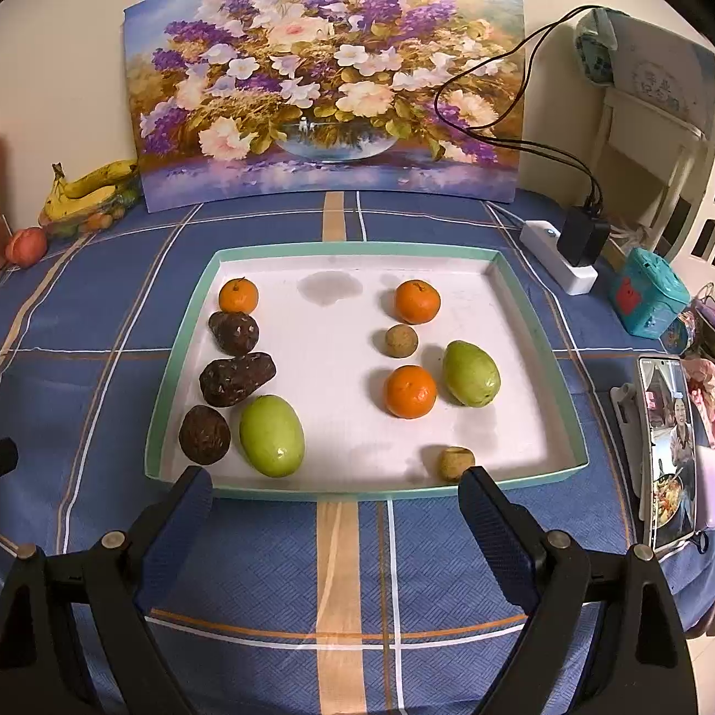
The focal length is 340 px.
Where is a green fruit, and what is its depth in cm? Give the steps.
Location: (271, 435)
Endpoints: (256, 399), (288, 475)
Apparent span = sqrt((288 - 256)^2 + (475 - 399)^2) = 82 px
True span: about 4.9 cm
Distance = focal length * true span / apparent span = 340 * 4.9 / 82 = 20.3 cm
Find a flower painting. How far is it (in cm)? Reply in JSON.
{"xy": [250, 98], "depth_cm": 33.2}
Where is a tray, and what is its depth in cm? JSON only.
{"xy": [323, 314], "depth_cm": 28.6}
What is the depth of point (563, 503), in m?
0.186
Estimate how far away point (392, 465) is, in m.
0.210
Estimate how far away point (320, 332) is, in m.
0.275
